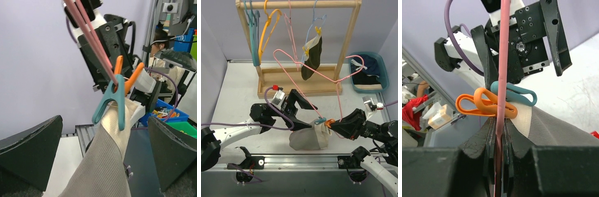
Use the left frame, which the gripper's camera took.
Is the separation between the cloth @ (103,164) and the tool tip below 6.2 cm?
Yes.

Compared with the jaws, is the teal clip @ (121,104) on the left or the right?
Right.

